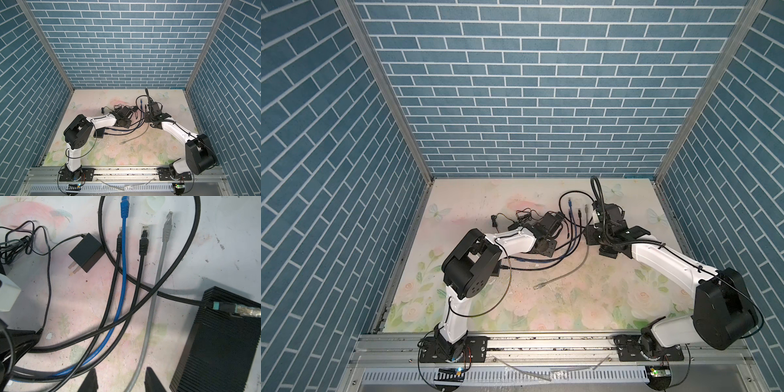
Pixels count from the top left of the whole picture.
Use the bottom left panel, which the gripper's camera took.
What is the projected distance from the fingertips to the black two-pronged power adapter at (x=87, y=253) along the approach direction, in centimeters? 16.5
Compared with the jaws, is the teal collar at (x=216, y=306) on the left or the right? right
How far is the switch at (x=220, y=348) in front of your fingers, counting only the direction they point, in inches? 2.3
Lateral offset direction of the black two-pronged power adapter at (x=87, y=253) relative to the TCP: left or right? left
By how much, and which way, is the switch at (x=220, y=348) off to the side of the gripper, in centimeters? 12.5 right
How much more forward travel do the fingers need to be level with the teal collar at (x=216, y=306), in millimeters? 79
